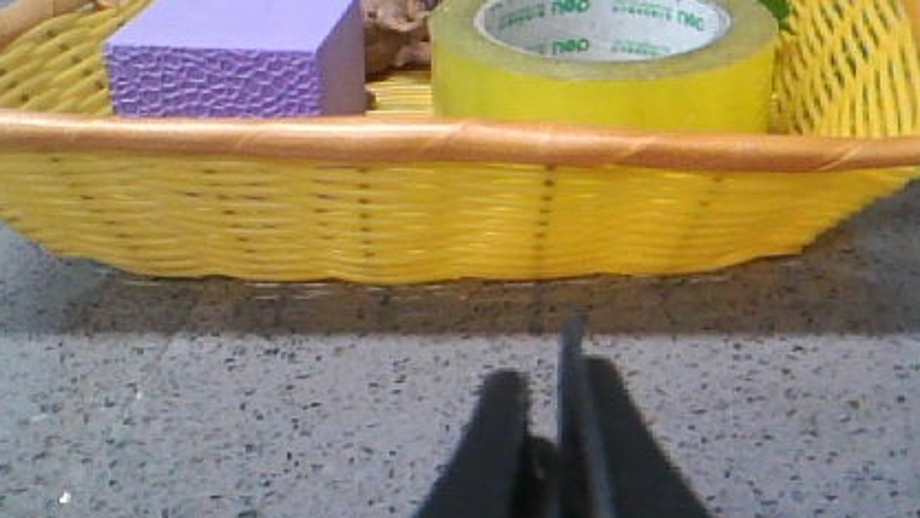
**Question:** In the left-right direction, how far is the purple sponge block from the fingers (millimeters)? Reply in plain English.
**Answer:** The side-to-side move that centers the gripper on the purple sponge block is 95 millimetres left.

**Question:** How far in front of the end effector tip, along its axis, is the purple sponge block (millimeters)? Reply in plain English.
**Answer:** The purple sponge block lies ahead of the gripper tips, along the gripper axis, by 206 millimetres.

